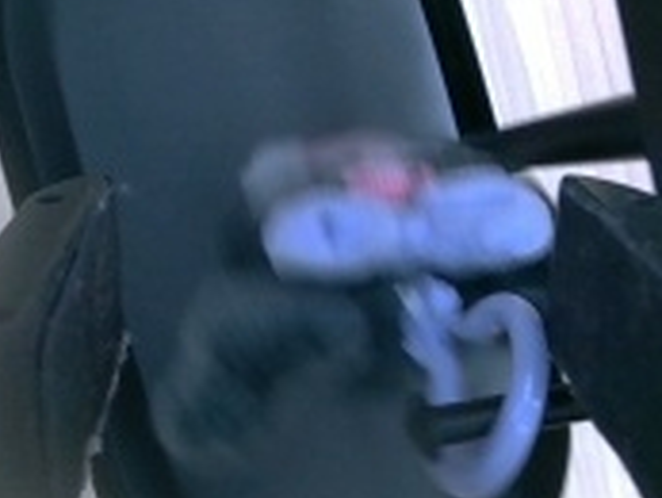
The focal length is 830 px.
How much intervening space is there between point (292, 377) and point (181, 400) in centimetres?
4.0

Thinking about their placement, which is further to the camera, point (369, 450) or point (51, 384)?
point (369, 450)

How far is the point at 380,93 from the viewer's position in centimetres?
28.6

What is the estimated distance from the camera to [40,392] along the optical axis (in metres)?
0.07

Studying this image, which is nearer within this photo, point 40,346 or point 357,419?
point 40,346

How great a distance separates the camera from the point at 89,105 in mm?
282

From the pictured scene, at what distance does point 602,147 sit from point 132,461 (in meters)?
0.20

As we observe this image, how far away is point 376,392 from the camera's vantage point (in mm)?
295

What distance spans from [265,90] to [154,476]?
0.14 m

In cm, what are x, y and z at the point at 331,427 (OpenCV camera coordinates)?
(-0.1, 6.1, 29.6)

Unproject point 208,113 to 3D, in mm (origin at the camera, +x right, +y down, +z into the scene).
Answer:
(-43, -47, 284)

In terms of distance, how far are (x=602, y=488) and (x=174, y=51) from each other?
21.4cm

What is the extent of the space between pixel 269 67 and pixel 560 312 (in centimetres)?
19.9

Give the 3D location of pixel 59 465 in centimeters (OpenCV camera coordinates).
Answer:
(-2.5, 2.0, 7.6)

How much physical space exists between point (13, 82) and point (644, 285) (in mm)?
248

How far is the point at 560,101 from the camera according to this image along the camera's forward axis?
29.3 cm

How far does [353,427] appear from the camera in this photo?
296mm

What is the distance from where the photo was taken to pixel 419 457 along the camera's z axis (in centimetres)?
29.8

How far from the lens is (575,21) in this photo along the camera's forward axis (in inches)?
11.43

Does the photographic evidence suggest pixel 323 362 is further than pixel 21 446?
Yes

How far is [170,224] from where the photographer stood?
28.7 cm
